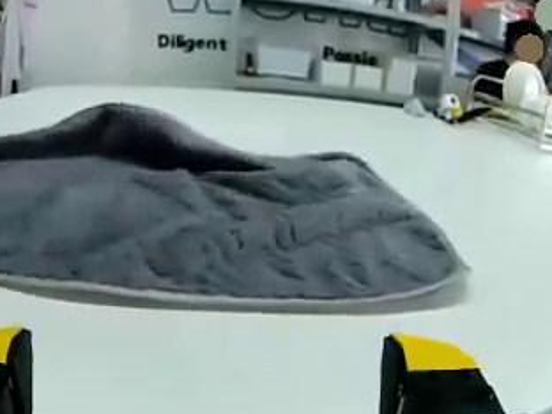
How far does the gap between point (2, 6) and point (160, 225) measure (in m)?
2.812

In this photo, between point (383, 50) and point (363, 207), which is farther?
point (383, 50)

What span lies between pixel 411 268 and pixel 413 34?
10.273 feet

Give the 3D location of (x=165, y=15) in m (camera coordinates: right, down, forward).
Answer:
(-0.810, -1.484, 2.530)

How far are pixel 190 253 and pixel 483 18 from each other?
331.9 centimetres

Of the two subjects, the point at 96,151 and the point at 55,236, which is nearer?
the point at 55,236

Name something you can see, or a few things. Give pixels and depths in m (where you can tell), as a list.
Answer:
- person [522, 71]
- table [319, 383]: 0.177 m

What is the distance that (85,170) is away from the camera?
0.354 metres

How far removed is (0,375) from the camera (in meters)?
0.068

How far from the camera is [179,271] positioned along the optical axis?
0.242 m

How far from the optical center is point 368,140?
0.714 meters

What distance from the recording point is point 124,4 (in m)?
2.421

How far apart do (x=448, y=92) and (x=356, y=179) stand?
2420 millimetres

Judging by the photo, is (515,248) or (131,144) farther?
(131,144)

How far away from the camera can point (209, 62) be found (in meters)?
2.739

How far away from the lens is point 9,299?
0.181 meters

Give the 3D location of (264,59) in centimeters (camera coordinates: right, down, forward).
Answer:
(-5.5, -102.2, 247.3)

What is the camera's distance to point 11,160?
0.354m
